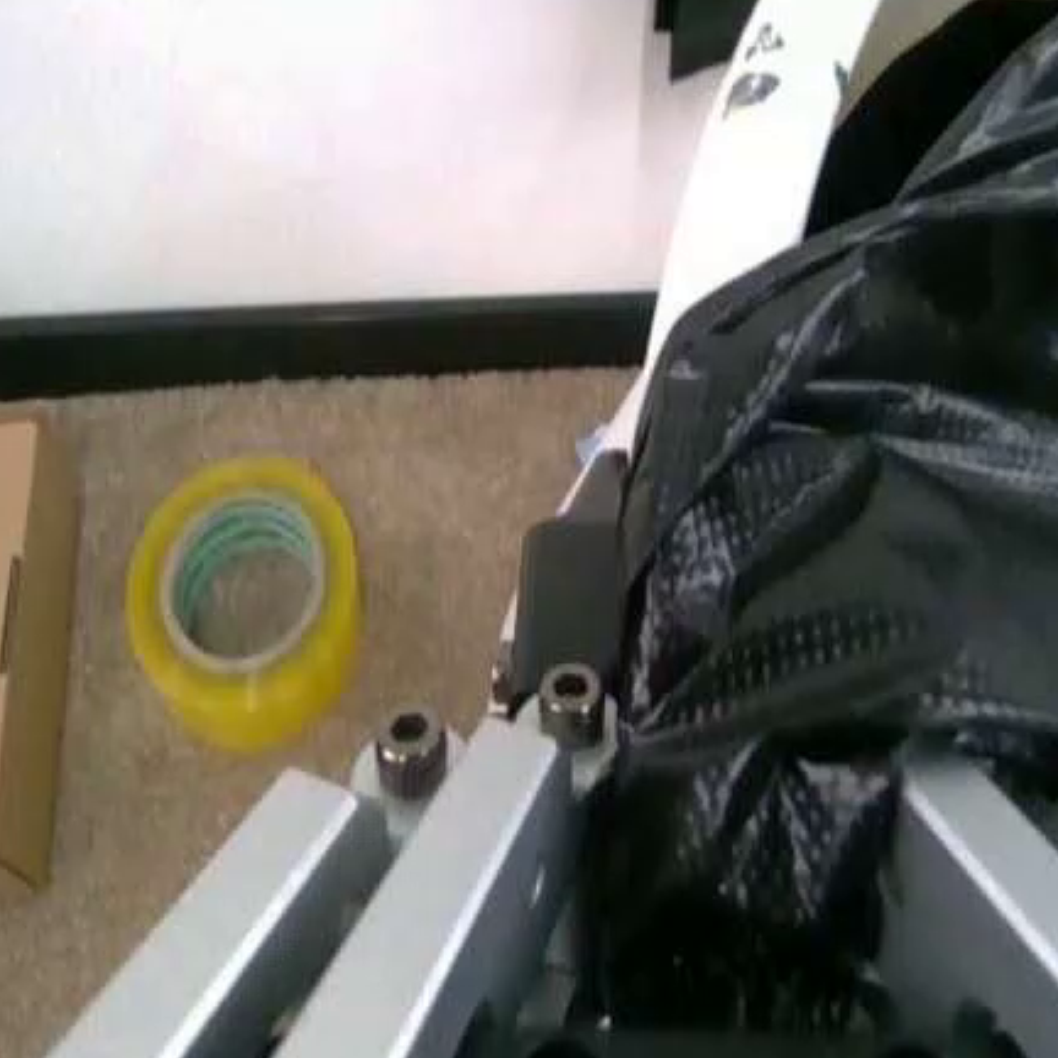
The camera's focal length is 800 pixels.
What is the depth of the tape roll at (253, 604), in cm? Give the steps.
Real size ~ 12.2 cm
Edge pixels: (128, 604), (358, 604)
Size in pixels = 358 - 128 = 230 px
Depth = focal length * real size / size in pixels = 800 * 12.2 / 230 = 42.4 cm
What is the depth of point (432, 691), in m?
0.472
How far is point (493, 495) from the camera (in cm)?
53.6
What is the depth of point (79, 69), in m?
0.390
